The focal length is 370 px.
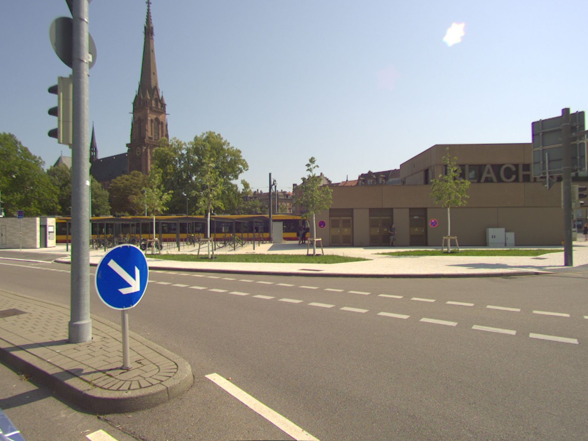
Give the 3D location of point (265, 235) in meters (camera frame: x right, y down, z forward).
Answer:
(-3.47, 1.68, 43.82)

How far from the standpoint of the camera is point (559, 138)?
15.7 meters

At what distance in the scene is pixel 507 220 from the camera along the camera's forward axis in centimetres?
2819

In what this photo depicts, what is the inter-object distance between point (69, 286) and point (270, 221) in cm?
2854

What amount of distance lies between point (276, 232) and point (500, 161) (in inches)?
777

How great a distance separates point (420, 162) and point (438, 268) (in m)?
19.8

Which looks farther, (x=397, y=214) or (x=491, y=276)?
(x=397, y=214)

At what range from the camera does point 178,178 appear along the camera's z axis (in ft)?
238

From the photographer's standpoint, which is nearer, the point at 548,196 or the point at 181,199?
the point at 548,196

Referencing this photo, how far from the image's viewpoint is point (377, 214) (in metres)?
28.5

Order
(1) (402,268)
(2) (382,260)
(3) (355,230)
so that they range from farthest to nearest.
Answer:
(3) (355,230) > (2) (382,260) > (1) (402,268)

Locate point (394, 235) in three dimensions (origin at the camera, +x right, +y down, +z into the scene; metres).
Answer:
(7.31, 1.03, 27.34)

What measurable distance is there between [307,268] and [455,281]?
496 cm

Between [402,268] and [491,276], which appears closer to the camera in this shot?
[491,276]

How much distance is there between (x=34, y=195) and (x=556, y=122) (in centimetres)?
8319

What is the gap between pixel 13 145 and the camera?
232 ft

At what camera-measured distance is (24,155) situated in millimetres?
71350

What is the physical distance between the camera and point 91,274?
12.2m

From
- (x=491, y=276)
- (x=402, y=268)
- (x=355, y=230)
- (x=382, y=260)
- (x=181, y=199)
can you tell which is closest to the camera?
(x=491, y=276)

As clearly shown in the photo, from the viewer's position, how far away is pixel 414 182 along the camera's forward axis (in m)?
33.1

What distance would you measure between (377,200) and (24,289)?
23.5 m

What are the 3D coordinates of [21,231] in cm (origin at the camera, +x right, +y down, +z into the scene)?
(-2478, 100, 3202)

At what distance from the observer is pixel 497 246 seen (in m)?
27.7
